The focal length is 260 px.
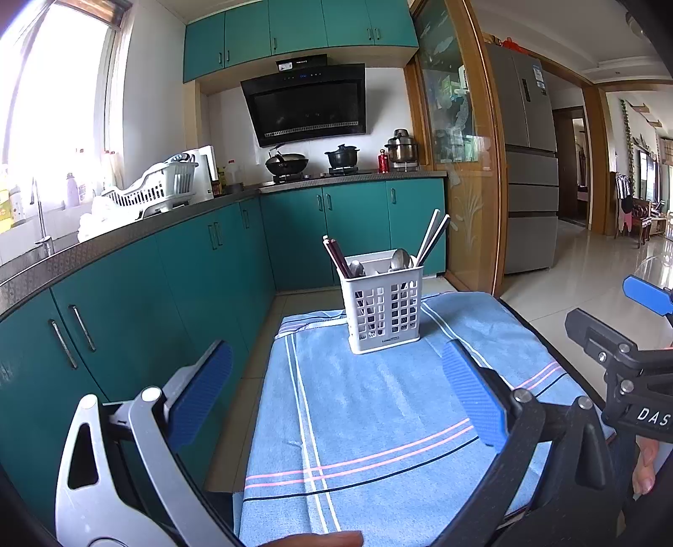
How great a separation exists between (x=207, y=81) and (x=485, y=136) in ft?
6.622

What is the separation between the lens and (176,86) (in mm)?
1270

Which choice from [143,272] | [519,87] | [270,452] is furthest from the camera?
[519,87]

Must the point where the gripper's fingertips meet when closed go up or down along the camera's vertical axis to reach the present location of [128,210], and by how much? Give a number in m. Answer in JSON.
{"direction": "up", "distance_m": 0.231}

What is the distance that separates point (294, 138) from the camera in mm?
1912

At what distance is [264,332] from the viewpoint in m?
1.419

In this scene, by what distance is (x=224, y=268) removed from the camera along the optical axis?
1.040m

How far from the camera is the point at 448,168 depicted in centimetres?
159.1

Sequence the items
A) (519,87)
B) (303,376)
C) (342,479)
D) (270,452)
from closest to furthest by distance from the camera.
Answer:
1. (342,479)
2. (270,452)
3. (303,376)
4. (519,87)

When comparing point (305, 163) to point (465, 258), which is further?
point (305, 163)

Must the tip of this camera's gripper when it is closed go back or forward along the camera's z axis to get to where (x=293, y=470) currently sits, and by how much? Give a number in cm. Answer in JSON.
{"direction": "forward", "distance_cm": 11.7}

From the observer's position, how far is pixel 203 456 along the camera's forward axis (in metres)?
0.589

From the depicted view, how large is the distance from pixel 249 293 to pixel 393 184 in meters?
1.131

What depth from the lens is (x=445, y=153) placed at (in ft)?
5.186

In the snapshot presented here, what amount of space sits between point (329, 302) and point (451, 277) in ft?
2.964

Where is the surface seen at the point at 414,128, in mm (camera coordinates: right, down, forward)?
(678, -1208, 1959)

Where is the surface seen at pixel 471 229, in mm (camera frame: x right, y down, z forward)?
(816, -224, 1406)

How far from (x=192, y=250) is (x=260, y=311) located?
0.742 m

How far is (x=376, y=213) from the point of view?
1699mm

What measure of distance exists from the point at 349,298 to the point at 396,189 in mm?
1397

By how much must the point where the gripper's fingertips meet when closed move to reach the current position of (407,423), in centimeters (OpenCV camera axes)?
(9.9, 18.4, 17.3)

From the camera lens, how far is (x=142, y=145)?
41.51 inches

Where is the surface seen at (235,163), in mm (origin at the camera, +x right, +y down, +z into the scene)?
(-746, -761, 1703)

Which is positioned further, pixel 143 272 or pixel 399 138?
pixel 399 138

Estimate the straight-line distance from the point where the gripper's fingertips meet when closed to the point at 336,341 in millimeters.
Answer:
399

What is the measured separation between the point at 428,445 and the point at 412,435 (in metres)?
0.028

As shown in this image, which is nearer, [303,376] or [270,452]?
[270,452]
